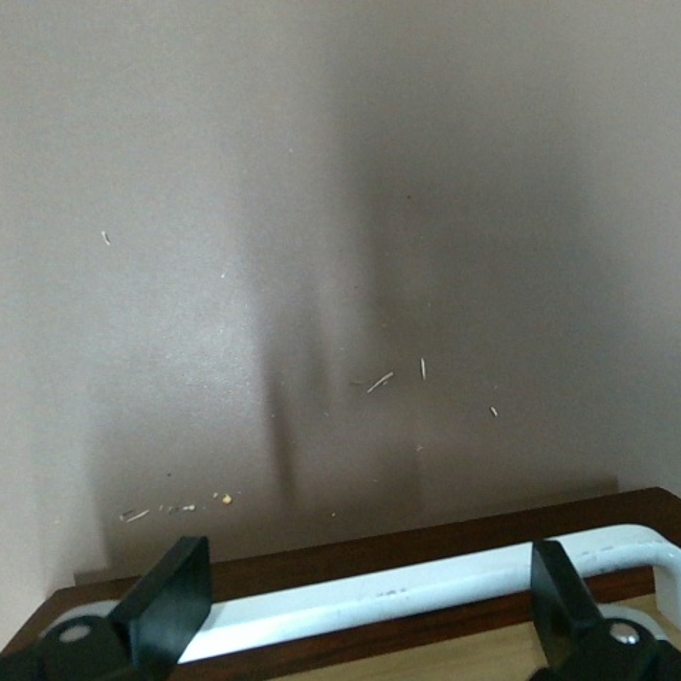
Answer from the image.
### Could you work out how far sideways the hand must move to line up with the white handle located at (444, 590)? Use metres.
Right by 0.022 metres

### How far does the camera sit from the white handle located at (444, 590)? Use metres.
Roughly 0.158 metres

